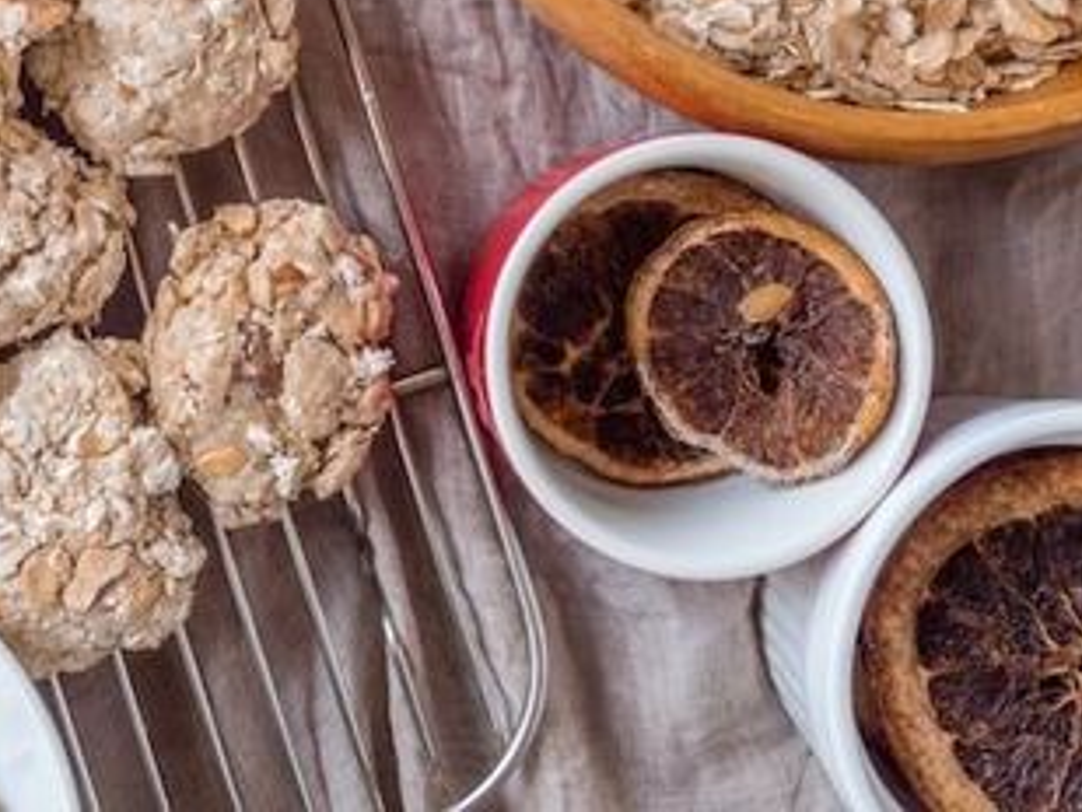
[request] What's the dried citrus slice at column 593, row 327's width in centimetres? Number only.
[reply] 4.9
[request] Width across the white ceramic bowl at column 726, row 502, please. (in centimetres) Number only.
[reply] 7.4
[request] what depth is the dried citrus slice at column 593, row 327 at
(in centimetres) Number only.
[reply] 59.4
